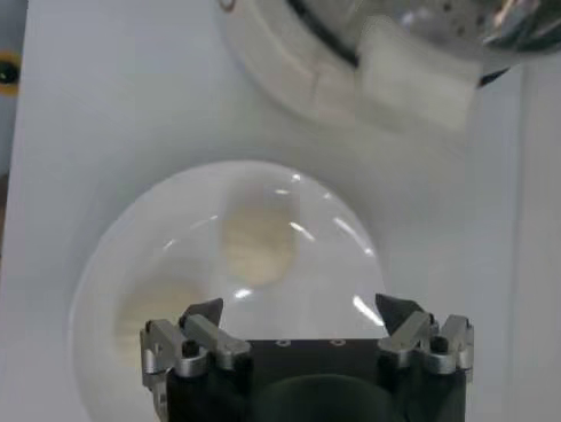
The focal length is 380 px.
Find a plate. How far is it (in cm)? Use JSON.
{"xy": [86, 298], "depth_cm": 32.4}
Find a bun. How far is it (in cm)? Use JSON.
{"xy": [259, 243], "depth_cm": 39.0}
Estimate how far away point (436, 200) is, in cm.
46.7
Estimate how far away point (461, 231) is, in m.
0.480
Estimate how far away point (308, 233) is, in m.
0.406
